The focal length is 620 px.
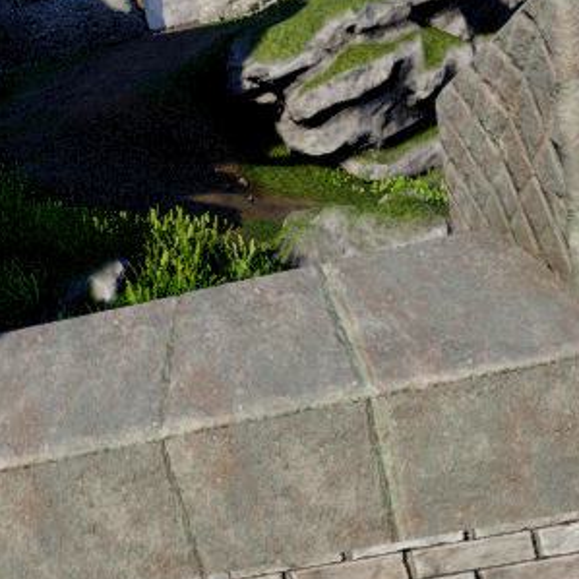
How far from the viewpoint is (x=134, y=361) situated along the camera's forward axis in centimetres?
224

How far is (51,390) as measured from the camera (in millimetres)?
2164

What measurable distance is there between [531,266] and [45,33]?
114 feet

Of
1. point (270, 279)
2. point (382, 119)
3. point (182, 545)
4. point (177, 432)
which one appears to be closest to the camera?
point (177, 432)

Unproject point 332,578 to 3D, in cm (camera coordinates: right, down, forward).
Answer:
(11, 88, 213)

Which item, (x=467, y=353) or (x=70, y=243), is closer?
(x=467, y=353)

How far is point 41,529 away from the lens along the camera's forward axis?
76.4 inches

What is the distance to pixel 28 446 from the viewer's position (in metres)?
1.90

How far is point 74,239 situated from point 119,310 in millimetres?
6485

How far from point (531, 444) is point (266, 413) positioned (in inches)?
30.0

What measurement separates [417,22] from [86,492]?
2084cm

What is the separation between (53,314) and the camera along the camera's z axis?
27.7 feet

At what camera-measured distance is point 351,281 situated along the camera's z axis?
2.46 m

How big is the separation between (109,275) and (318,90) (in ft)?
37.3

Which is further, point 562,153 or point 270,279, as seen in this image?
point 270,279

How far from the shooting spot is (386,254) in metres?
2.62

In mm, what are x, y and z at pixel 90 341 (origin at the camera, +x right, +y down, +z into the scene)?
(-801, 197, 2432)

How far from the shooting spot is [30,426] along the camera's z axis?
199 cm

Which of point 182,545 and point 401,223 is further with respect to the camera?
point 401,223

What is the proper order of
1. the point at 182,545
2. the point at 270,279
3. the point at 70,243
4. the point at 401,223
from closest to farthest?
the point at 182,545, the point at 270,279, the point at 70,243, the point at 401,223

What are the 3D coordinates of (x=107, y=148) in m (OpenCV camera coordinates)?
(-5.17, -4.01, 16.57)

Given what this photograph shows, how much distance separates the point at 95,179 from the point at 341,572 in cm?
1375

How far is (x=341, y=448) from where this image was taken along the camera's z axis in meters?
1.91
